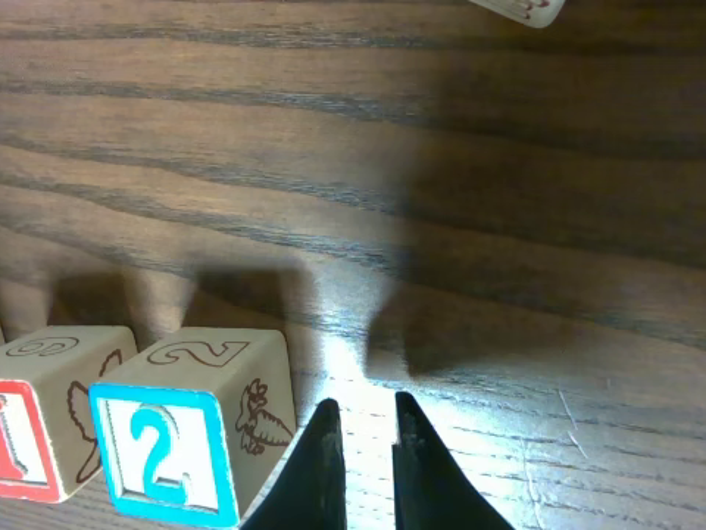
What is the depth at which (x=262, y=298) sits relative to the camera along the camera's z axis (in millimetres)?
112

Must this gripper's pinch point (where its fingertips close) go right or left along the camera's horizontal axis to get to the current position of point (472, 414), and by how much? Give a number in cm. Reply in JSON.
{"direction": "right", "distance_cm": 2.6}

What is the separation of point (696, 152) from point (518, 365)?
51 mm

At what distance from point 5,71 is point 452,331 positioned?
0.404 feet

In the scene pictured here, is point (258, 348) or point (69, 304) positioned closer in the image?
point (258, 348)

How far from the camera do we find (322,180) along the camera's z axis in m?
0.101

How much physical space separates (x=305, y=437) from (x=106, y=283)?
7.7 cm

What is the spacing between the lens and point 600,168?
87mm

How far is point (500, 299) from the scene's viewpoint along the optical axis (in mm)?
97

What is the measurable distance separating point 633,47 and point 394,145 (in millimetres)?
44

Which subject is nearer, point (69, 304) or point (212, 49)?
point (212, 49)

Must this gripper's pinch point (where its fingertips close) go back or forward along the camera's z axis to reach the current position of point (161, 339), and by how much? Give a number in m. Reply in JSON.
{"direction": "forward", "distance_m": 0.027}

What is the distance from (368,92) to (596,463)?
91mm

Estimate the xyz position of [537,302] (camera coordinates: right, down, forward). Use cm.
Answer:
(3.7, 0.8, 9.6)

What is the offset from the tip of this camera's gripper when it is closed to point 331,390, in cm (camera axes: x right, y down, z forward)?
(-0.5, -0.5, 1.8)

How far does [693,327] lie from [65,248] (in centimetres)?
14.4

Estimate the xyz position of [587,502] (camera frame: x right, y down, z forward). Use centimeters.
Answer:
(5.1, 5.2, 10.3)

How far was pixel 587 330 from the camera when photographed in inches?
3.71

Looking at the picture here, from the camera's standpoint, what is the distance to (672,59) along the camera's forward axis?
0.080 m

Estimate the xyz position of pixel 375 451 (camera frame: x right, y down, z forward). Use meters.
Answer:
(0.005, 0.044, 0.114)

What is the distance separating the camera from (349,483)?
0.118 meters

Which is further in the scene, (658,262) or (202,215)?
(202,215)

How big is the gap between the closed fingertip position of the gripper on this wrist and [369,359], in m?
0.019

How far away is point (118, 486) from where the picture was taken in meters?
0.097

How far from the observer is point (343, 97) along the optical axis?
0.314 ft
